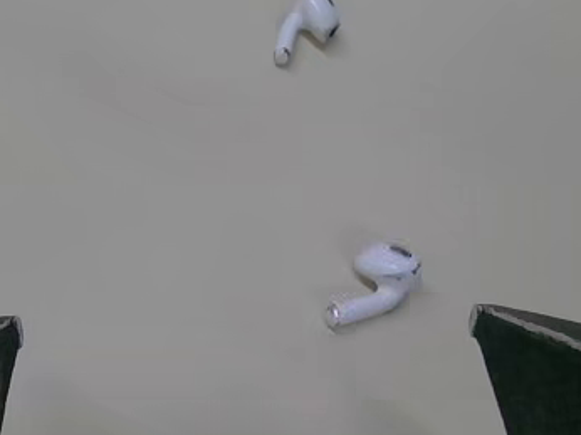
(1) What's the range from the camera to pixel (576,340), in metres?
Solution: 0.083m.
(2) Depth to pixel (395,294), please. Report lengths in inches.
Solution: 7.0in.
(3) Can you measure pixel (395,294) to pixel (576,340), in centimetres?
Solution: 9.5cm.
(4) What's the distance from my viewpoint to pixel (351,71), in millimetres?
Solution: 221mm.
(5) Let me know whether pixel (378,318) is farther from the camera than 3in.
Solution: Yes.
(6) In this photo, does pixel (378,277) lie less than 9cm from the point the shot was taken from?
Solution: No.
